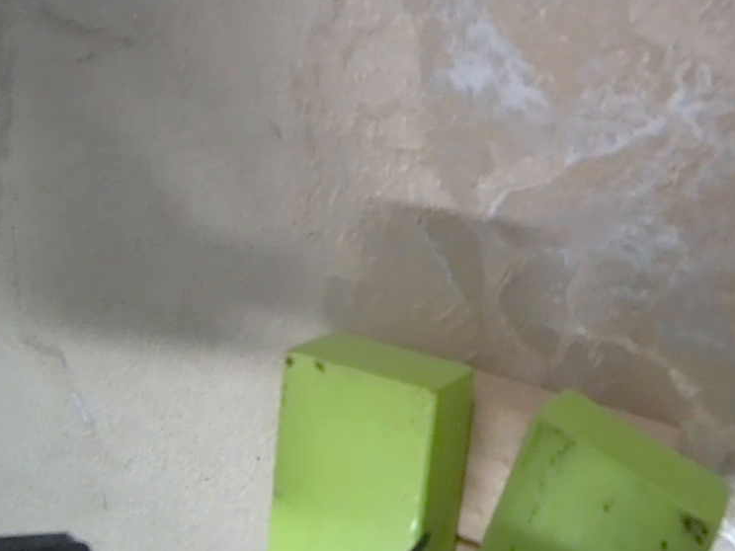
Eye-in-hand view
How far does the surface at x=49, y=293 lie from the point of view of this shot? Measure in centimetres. 20.8cm.
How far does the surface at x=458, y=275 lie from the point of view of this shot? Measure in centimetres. 13.5cm.
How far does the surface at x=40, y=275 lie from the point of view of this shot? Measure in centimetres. 21.0cm.
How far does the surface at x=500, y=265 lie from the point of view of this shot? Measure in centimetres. 13.0cm.
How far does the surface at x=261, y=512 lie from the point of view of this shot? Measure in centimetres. 17.3cm.
